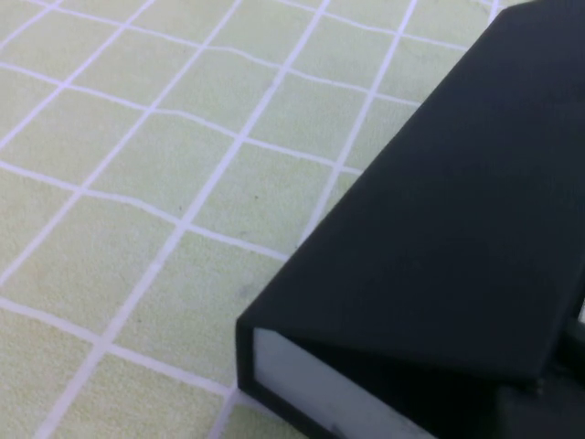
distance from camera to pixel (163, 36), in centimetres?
25.1

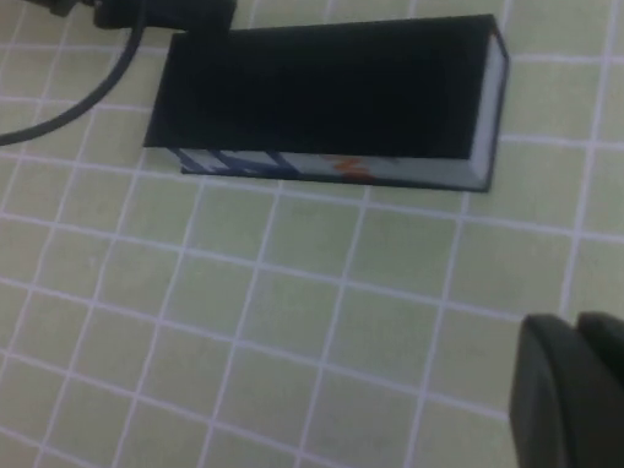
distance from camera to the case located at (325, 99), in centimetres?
33.4

